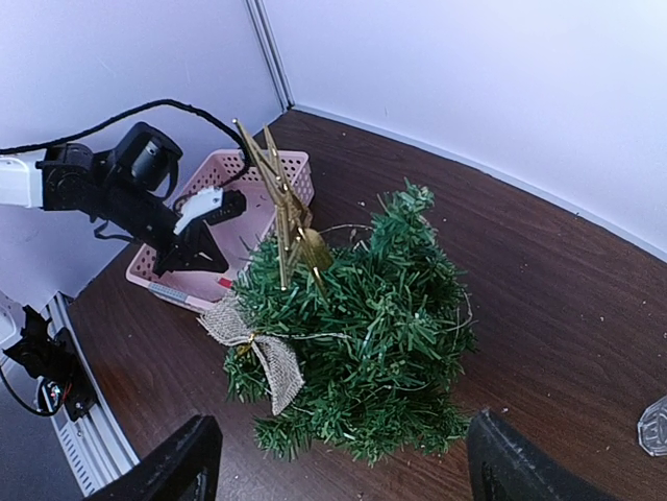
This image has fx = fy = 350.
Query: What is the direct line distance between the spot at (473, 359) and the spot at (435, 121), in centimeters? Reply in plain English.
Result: The estimated distance from the spot at (435, 121) to the spot at (473, 359) is 42.7 cm.
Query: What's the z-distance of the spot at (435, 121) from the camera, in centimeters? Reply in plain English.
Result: The z-distance from the camera to the spot at (435, 121) is 61.0 cm.
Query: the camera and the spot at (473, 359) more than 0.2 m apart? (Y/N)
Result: Y
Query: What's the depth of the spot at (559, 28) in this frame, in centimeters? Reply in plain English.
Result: The spot at (559, 28) has a depth from the camera of 33.8 cm.
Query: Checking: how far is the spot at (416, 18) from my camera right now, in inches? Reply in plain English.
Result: From the viewpoint of this photo, the spot at (416, 18) is 18.7 in away.
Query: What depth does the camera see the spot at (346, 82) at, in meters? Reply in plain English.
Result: The spot at (346, 82) lies at roughly 0.688 m from the camera.
